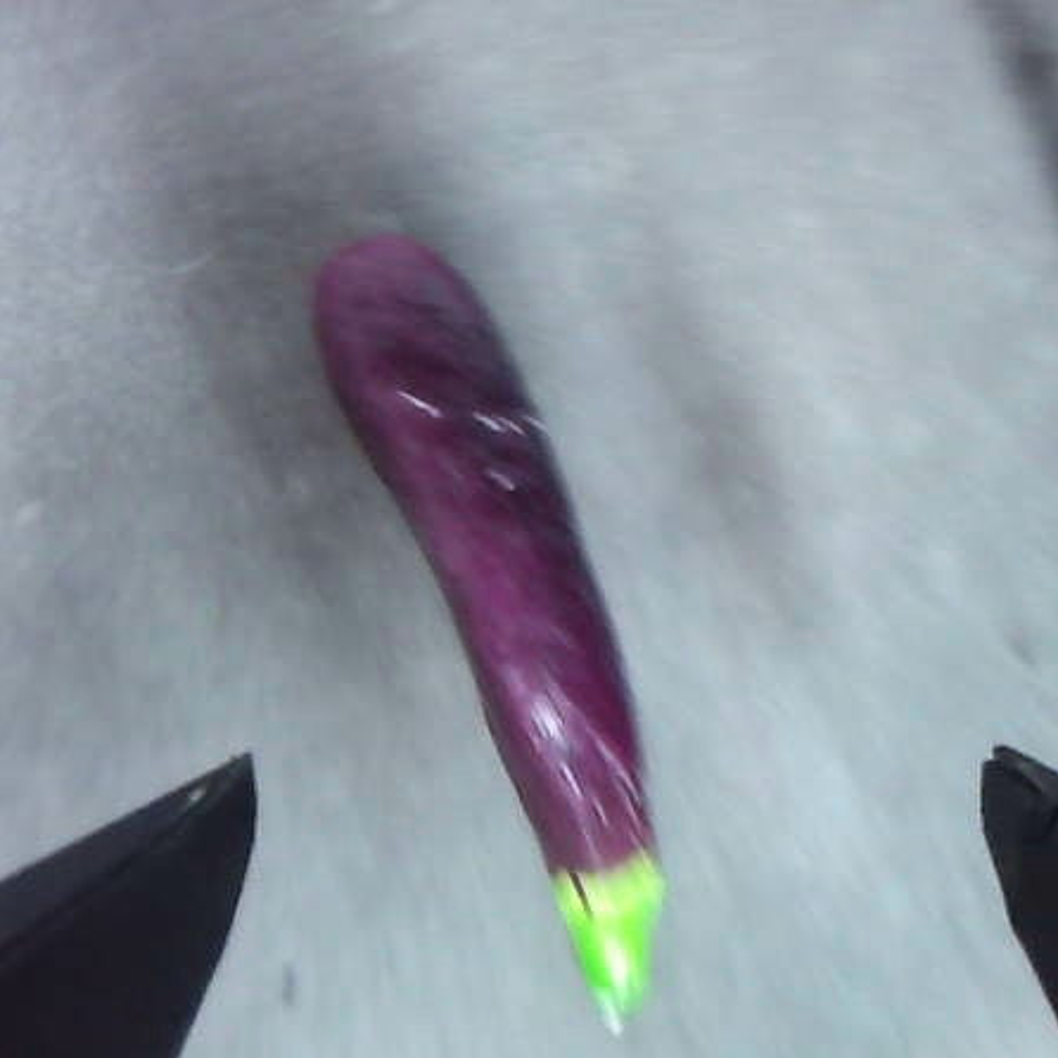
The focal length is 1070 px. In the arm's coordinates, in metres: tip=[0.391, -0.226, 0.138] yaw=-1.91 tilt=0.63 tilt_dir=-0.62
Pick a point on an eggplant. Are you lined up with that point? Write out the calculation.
Eggplant: pixel (440, 409)
Spot straight below the gripper: (530, 810)
Error right in the image ≈ -0.022 m
Error up in the image ≈ 0.081 m
Image right, in the arm's axes = (cos(yaw), sin(yaw)) = (cos(-1.91), sin(-1.91)) = (-0.333, -0.943)
Image up, in the arm's axes = (-sin(yaw), cos(yaw)) = (0.943, -0.333)
Move = error right × image right + error up × image up = -0.022 × (-0.333, -0.943) + 0.081 × (0.943, -0.333) = (0.084, -0.006) m
Goal = tip + move = (0.391, -0.226) + (0.084, -0.006) = (0.475, -0.232) m
Length of the move = √(0.084² + (-0.006)²) = 0.084 m
Lined up (within 0.02 m)? 0.084 ≥ 0.02, so no
